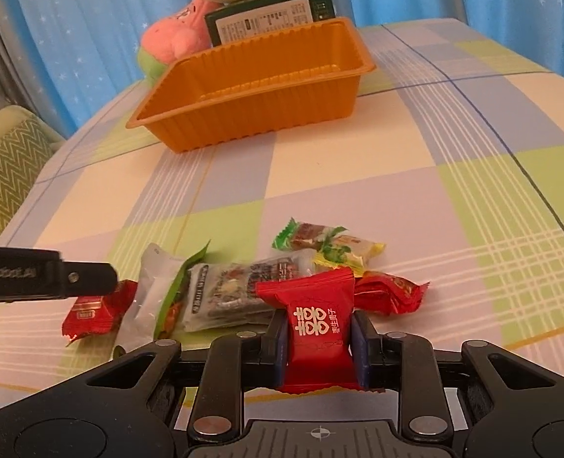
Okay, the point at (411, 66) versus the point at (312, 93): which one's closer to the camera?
point at (312, 93)
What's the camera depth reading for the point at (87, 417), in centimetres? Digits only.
6
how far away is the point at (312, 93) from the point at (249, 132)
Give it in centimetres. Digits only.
9
